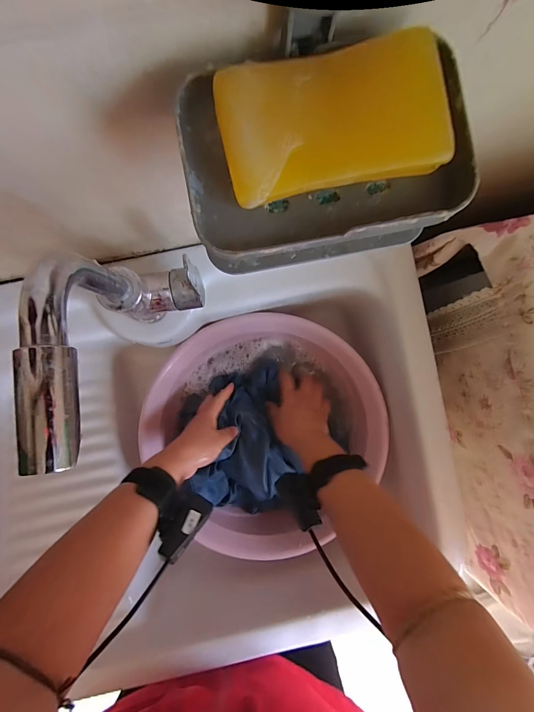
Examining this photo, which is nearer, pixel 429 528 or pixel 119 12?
pixel 119 12

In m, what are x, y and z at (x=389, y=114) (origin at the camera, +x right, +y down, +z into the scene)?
(0.056, -0.109, 0.153)

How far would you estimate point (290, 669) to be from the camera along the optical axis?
47.7 centimetres

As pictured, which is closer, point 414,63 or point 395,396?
point 414,63

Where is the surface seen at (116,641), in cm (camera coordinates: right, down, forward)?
(-19.6, 37.0, 44.0)

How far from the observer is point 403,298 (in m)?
0.41

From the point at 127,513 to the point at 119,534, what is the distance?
0.02 meters

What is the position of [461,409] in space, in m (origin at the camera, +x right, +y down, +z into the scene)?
(0.256, 0.070, 0.446)

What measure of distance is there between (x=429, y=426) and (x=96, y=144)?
43.0cm

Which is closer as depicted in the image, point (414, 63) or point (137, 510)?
point (414, 63)

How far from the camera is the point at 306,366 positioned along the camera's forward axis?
54.5 centimetres

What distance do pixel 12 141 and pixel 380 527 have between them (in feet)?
1.35

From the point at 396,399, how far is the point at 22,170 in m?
0.45

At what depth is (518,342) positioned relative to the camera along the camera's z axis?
1.104 feet

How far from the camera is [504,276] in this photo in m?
0.33

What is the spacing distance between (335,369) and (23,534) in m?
0.50

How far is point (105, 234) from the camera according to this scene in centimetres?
33.7

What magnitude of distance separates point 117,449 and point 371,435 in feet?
1.24

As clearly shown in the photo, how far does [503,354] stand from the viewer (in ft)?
1.17

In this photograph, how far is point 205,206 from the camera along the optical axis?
0.17 metres

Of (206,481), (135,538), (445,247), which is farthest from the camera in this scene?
(206,481)

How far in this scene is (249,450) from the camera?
49.0 cm

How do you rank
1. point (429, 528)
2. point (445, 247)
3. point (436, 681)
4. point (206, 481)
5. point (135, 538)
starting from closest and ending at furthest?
point (436, 681) → point (135, 538) → point (445, 247) → point (429, 528) → point (206, 481)
